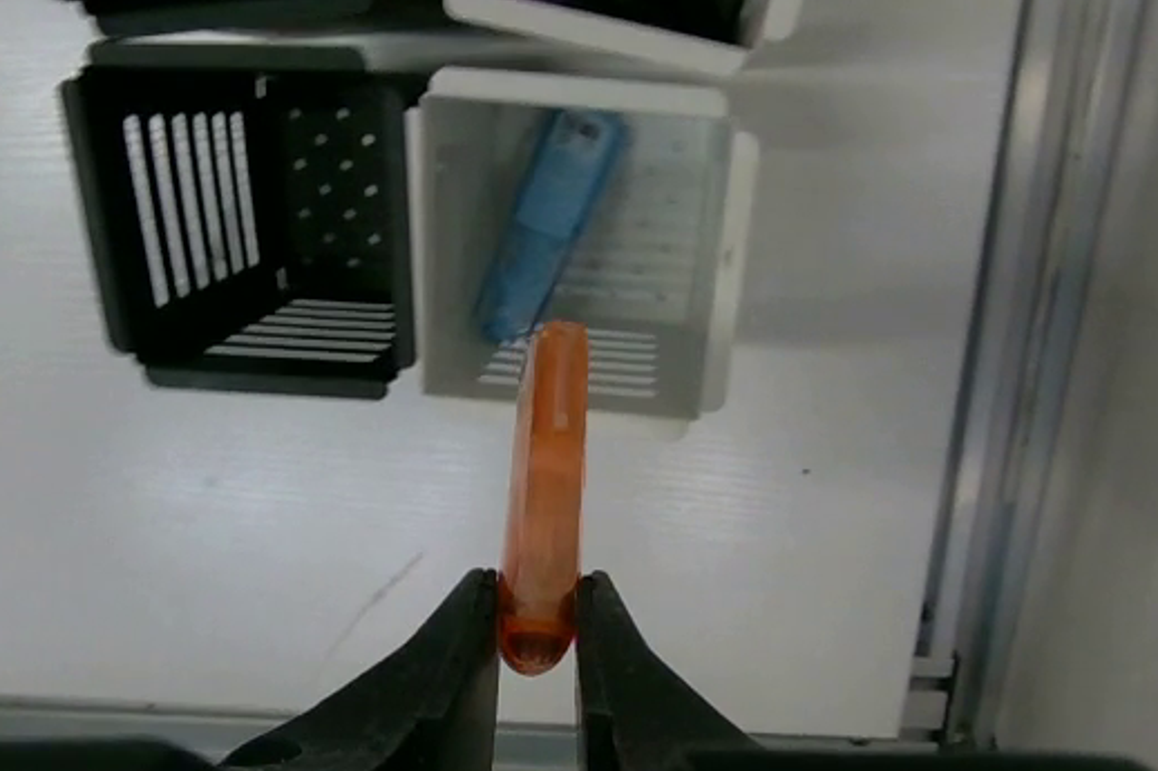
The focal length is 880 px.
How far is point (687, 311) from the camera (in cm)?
32.0
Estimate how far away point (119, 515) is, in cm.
38.1
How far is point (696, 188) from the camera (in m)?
0.303
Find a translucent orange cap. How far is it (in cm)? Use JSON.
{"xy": [548, 472], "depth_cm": 15.0}
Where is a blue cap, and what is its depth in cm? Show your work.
Pixel: (548, 220)
Edges: (515, 209), (578, 239)
Apparent size = sqrt((578 - 515)**2 + (239 - 209)**2) = 70 px
Actual size ~ 2.2 cm
Depth = focal length * actual size / apparent size = 880 * 2.2 / 70 = 27.7 cm
